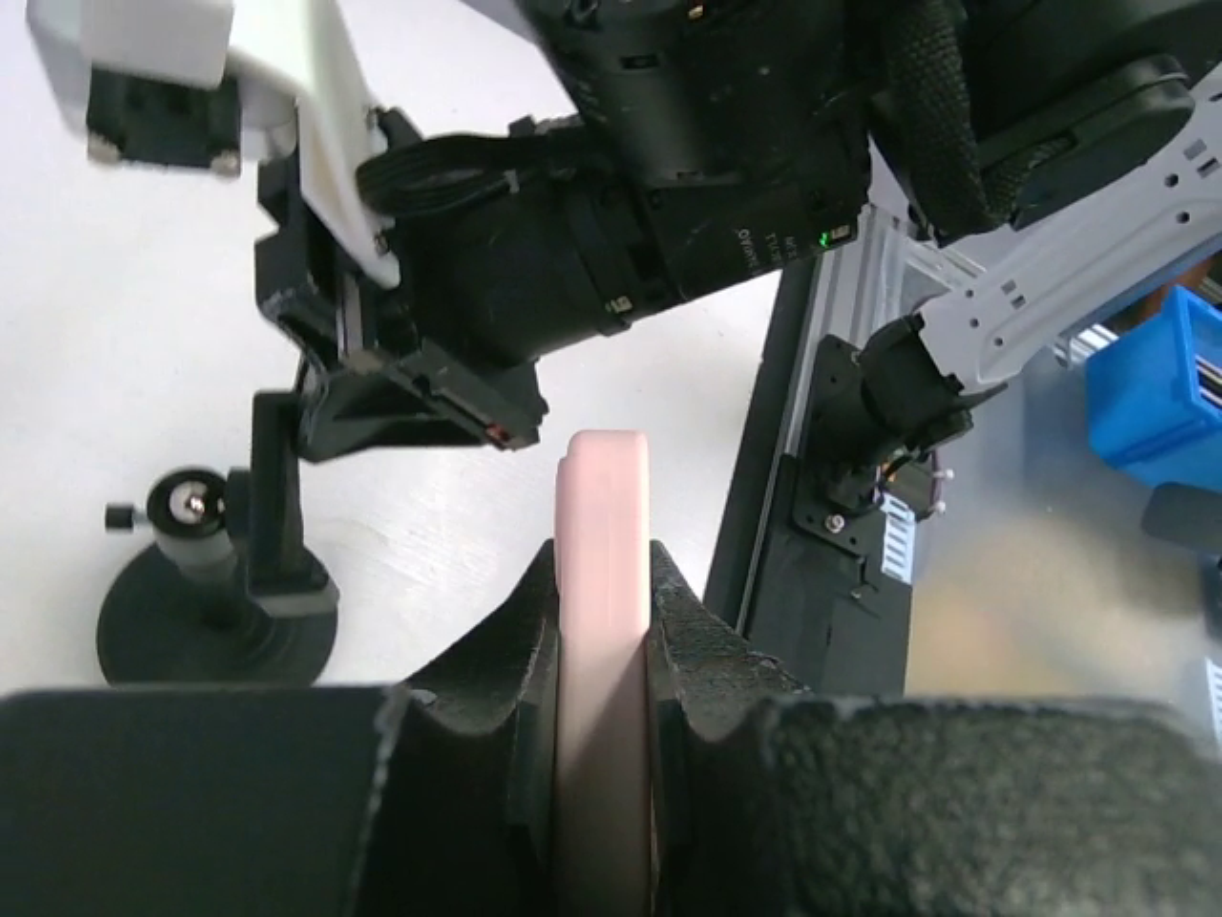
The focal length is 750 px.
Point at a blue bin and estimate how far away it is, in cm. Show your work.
Location: (1156, 428)
Opposite edges: (1154, 319), (1154, 486)
Apparent span = 486 − 319 = 167 px
Physical span ≈ 16.5 cm
Distance = focal length × physical span ÷ apparent span = 750 × 16.5 ÷ 167 = 74.1 cm
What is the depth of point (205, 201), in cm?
48.7
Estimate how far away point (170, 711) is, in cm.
3.4
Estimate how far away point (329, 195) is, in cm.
15.8
